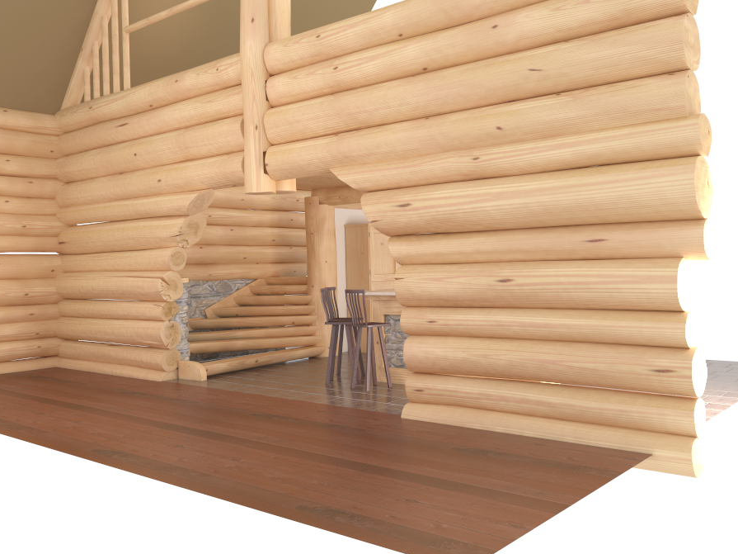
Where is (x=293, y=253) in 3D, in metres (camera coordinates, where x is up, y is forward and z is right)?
(0.48, 14.48, -1.51)

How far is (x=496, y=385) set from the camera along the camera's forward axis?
7221mm

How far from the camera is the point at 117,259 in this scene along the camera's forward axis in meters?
11.6

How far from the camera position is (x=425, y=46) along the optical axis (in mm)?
7669

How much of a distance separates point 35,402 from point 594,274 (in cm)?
697

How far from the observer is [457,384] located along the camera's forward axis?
295 inches

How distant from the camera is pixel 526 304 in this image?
23.0 ft

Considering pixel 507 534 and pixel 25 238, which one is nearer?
pixel 507 534

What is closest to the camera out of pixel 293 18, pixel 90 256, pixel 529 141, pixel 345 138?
pixel 529 141

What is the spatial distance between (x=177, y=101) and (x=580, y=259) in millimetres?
6543

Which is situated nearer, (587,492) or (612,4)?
(587,492)

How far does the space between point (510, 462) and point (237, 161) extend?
5459 millimetres

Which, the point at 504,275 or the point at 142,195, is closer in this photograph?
the point at 504,275

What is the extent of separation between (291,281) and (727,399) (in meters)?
7.75

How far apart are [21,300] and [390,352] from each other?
6462 mm

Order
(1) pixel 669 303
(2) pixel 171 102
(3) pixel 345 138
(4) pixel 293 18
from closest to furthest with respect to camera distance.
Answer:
(1) pixel 669 303 → (3) pixel 345 138 → (2) pixel 171 102 → (4) pixel 293 18

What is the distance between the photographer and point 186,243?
10771 mm

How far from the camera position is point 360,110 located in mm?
8195

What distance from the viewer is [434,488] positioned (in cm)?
535

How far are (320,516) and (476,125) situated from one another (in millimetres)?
4153

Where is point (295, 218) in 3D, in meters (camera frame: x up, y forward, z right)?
(1.17, 14.56, -1.47)

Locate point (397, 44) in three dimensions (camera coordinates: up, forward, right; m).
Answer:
(2.52, 7.95, 0.31)

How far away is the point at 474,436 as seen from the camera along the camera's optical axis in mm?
6923
